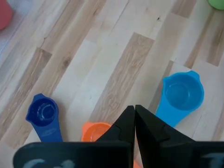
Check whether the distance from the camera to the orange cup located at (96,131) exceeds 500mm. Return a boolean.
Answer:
false
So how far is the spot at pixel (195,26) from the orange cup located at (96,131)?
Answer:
287mm
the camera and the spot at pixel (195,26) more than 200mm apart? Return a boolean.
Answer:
true
